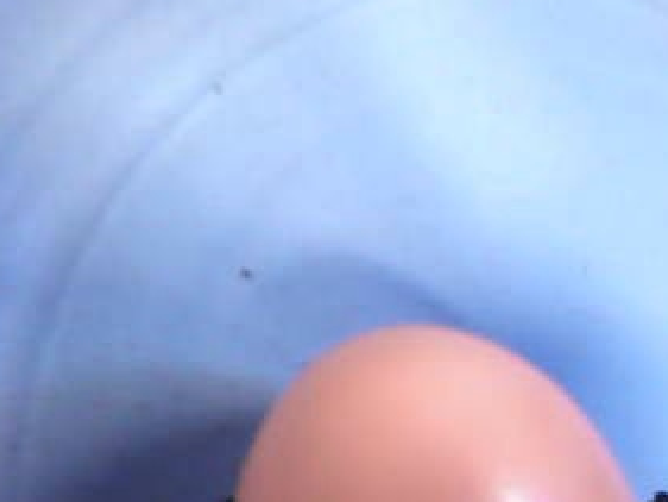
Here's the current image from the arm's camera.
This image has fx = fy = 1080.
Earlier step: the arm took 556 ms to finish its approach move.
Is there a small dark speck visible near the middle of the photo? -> Yes, there is.
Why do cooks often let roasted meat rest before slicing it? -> Resting helps the meat keep more of its juices when it is cut.
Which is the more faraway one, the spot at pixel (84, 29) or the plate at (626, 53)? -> The plate at (626, 53).
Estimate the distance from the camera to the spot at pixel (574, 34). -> 0.156 meters.
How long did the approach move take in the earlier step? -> 556 ms
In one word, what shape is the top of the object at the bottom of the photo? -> Rounded
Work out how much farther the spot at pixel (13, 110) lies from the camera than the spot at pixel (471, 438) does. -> 0.032 meters.
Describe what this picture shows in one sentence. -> A smooth, pinkish-orange, egg-like object is seen close up against a light blue surface with a faint curved edge.
